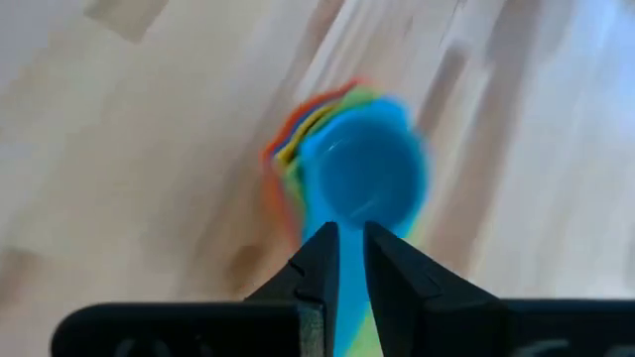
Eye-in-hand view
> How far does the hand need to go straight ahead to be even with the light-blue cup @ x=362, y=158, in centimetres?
Around 6.0 cm.
